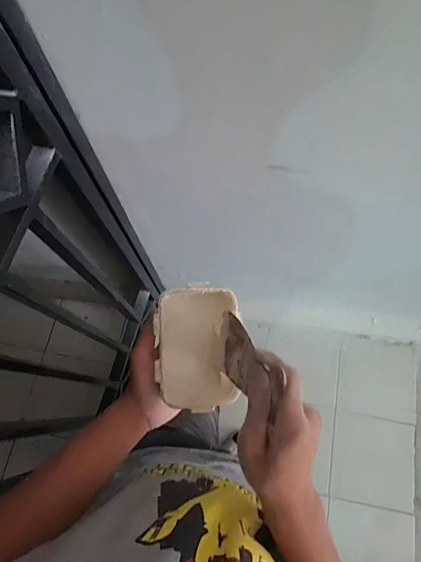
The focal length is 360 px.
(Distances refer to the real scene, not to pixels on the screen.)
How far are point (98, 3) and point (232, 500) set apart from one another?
0.66 m

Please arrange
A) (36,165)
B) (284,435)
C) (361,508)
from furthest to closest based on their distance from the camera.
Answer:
(361,508)
(36,165)
(284,435)

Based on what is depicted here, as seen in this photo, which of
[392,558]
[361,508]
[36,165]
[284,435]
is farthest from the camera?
[361,508]

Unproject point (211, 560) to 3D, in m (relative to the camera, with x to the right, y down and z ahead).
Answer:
(0.001, 0.223, 0.291)

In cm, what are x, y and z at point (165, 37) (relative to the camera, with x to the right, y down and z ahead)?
(-7.8, -42.7, 63.9)

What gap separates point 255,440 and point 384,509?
1.36 meters

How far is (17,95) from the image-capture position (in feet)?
1.51

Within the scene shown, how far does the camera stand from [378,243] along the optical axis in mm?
1449

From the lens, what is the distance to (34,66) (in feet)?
1.54

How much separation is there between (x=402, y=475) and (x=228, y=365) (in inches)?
51.62

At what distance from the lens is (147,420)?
0.45 m

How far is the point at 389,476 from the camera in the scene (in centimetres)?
137.5

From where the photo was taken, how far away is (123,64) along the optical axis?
2.040 feet

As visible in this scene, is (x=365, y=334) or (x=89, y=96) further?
(x=365, y=334)

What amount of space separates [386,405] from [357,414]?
0.12m

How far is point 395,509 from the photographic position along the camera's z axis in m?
1.31

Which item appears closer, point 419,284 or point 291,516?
point 291,516

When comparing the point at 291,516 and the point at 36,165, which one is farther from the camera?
the point at 36,165

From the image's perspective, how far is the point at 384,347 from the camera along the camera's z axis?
4.918 ft

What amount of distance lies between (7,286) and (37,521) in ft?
1.00

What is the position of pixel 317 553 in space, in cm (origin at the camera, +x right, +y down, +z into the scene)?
(9.5, 24.0, 32.1)

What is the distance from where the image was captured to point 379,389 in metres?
1.50

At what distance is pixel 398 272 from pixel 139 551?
1.46 metres
